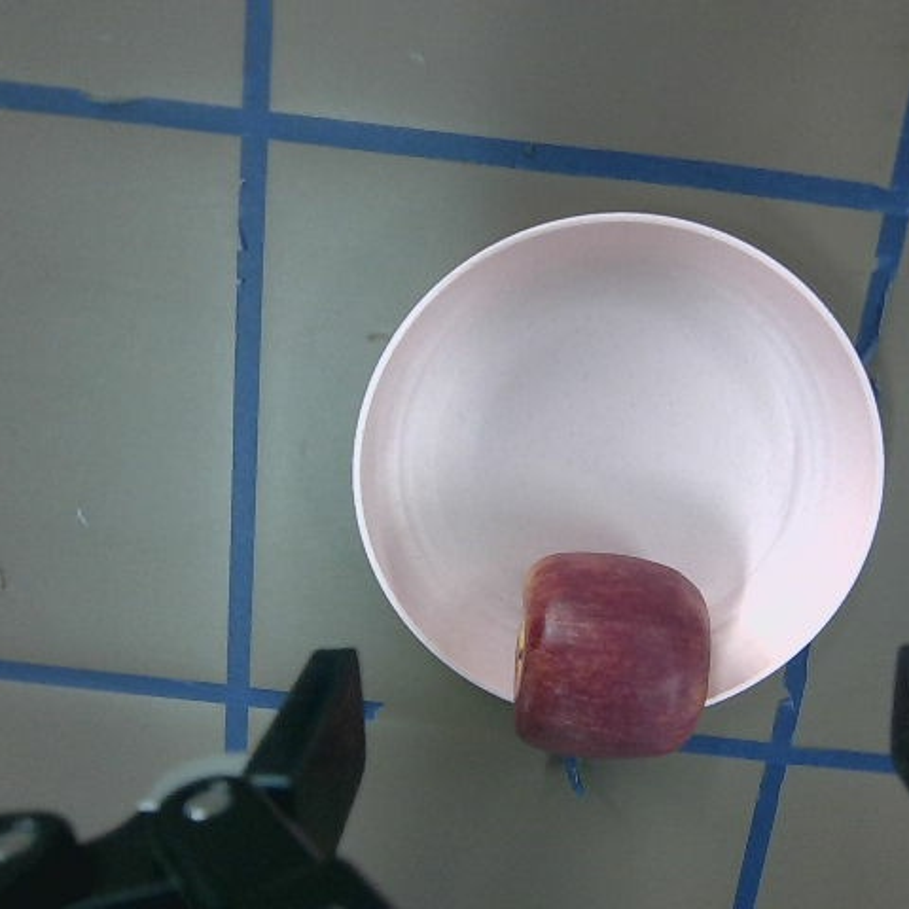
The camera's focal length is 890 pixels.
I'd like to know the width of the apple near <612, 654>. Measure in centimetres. 6.8 cm
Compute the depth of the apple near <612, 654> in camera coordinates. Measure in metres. 0.294 m
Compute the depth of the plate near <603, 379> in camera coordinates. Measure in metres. 0.342 m
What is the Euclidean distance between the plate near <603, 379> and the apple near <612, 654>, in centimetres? 10.6 cm
